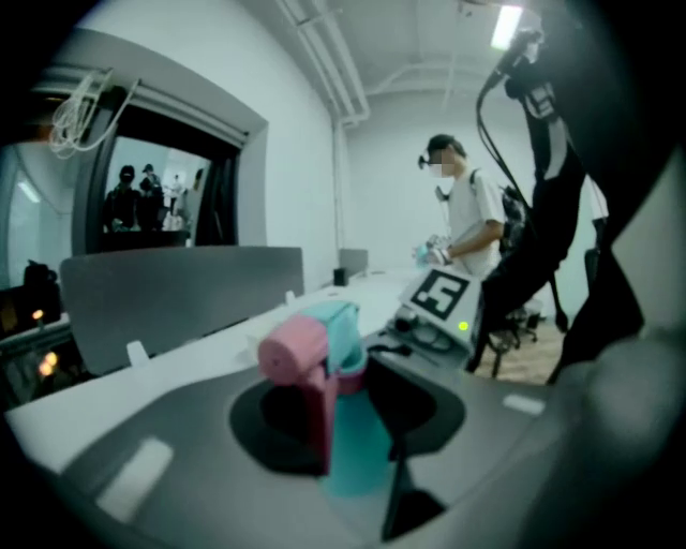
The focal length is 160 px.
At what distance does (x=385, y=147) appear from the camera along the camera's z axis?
1689 mm

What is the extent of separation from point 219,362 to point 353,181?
217.9 cm

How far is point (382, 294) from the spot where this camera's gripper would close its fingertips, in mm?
730

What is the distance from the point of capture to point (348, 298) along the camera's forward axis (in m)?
0.75

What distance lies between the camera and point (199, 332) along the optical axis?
33.0cm

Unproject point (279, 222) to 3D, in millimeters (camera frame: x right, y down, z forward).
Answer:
(-370, -303, 855)

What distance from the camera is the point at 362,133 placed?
5.693 feet

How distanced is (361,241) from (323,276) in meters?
0.83

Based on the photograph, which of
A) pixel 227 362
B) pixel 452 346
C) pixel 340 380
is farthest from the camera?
pixel 227 362

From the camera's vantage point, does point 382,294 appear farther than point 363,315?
Yes

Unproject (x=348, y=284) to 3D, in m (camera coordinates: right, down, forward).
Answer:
(0.030, 0.060, 1.055)

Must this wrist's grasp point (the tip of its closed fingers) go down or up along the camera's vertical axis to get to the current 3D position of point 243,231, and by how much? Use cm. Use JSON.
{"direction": "up", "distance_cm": 30.9}

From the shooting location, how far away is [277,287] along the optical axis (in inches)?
23.85

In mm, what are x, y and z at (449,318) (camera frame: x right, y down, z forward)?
(101, 42, 135)

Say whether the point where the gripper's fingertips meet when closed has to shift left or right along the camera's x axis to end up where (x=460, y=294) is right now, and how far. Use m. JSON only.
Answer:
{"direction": "right", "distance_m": 0.109}

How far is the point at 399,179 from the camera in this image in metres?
1.72

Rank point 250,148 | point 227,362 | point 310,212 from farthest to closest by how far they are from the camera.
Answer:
1. point 310,212
2. point 250,148
3. point 227,362

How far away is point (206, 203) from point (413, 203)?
1.97 m

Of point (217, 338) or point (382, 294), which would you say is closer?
point (217, 338)

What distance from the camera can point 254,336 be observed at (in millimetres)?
252

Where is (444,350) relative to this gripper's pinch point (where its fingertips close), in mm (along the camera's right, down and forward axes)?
(94, 22, 30)

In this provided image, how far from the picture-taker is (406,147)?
1.61m

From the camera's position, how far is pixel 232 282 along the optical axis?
1.396 feet

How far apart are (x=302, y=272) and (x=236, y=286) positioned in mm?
346

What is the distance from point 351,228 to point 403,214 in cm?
65.8

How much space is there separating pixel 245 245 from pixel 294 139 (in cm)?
81.6
